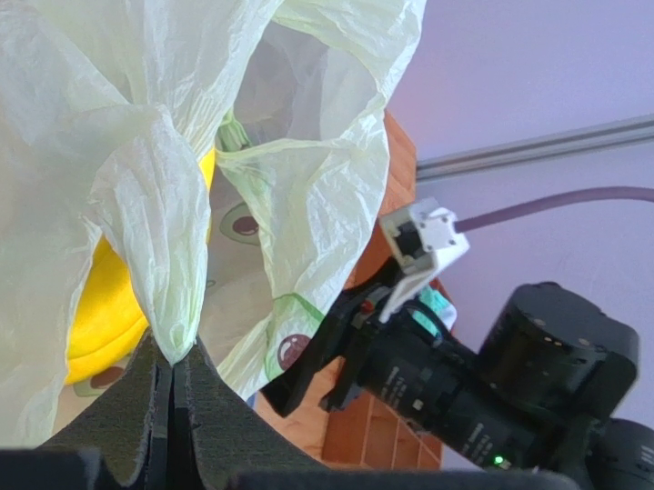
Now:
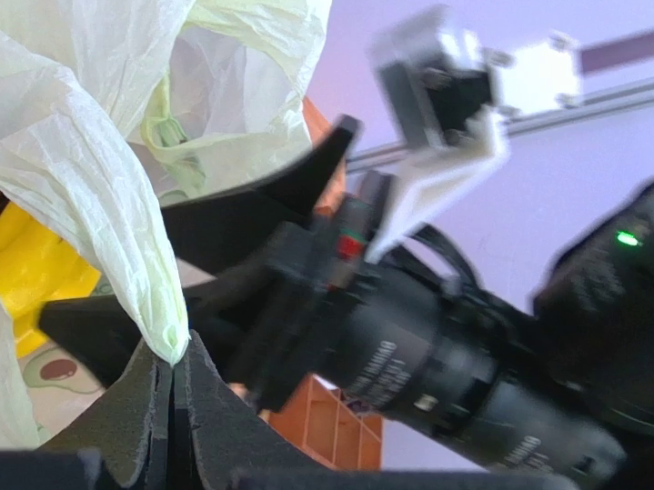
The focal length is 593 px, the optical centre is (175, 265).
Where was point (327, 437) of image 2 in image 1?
[387, 452]
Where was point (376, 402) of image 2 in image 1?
moved
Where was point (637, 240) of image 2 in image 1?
moved
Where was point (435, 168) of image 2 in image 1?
moved
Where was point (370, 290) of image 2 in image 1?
moved
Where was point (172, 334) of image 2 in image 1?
moved
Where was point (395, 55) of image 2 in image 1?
moved
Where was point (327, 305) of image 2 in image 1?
moved
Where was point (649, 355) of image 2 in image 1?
moved
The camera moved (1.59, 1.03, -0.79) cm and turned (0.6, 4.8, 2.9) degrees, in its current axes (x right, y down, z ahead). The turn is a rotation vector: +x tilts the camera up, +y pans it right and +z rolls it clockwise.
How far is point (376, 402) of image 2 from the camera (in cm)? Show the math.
In image 1: it moved, so can't triangulate
Depth ≈ 22.0 cm
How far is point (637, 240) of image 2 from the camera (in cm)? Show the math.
In image 1: it moved, so can't triangulate
Depth ≈ 16.7 cm
